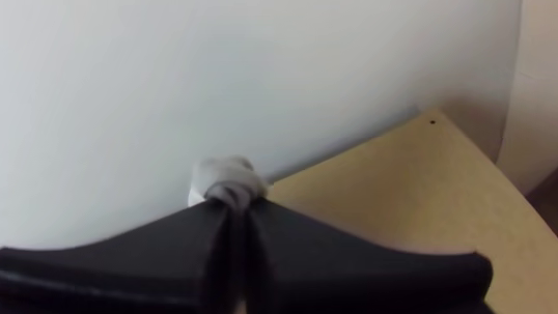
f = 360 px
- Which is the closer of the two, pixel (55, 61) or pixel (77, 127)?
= pixel (55, 61)
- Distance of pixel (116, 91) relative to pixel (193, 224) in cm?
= 32
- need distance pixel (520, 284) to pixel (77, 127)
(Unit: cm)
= 49
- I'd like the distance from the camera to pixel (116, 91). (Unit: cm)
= 35
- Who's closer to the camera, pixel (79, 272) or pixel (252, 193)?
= pixel (79, 272)
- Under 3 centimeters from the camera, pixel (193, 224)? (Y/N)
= N
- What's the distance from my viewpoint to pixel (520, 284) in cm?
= 26
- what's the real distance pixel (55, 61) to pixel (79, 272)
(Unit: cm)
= 35
